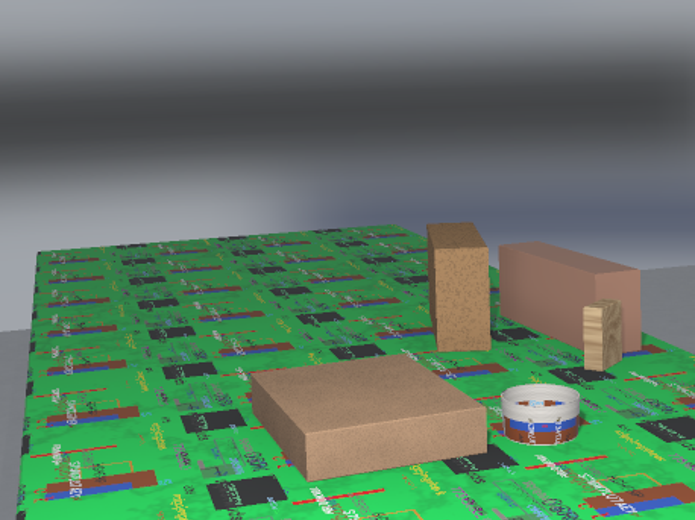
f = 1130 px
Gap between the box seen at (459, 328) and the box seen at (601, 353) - 10 centimeters
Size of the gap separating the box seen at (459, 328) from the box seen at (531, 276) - 2 centimeters
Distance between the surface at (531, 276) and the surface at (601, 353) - 16 centimeters
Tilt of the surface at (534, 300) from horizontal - 90°
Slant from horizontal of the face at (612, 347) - 90°
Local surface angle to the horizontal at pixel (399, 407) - 0°
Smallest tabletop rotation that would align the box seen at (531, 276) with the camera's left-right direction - 71°
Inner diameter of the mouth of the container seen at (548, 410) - 5 centimeters
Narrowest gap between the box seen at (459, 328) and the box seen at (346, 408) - 12 centimeters
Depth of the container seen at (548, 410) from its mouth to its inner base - 2 centimeters
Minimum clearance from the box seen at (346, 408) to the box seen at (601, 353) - 16 centimeters
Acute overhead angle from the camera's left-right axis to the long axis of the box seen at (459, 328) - 88°
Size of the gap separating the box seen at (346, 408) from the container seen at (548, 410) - 2 centimeters
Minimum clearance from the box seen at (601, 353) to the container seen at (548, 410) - 14 centimeters
